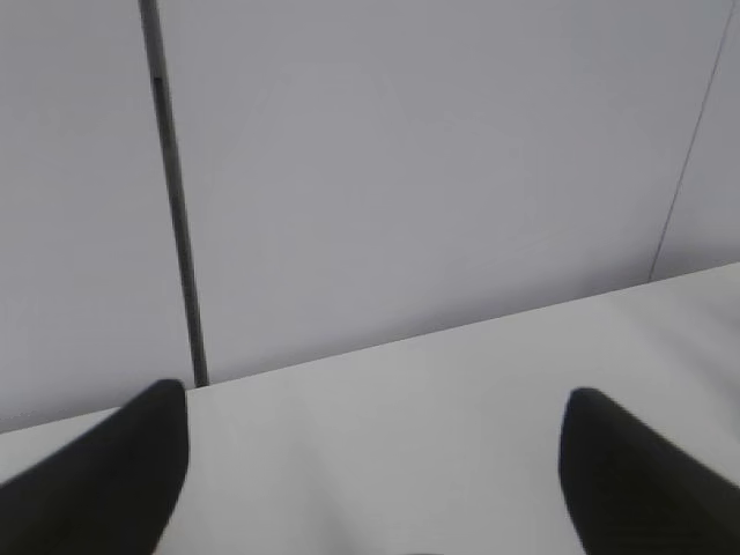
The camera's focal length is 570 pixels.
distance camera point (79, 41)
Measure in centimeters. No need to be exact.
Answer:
approximately 25 centimeters
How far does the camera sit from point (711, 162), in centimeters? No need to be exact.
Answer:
approximately 47 centimeters
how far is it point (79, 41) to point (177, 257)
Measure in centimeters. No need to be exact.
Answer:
approximately 12 centimeters
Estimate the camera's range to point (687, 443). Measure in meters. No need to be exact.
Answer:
approximately 0.33 meters
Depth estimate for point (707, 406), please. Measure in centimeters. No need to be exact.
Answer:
approximately 36 centimeters
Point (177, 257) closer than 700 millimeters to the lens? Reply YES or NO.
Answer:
YES
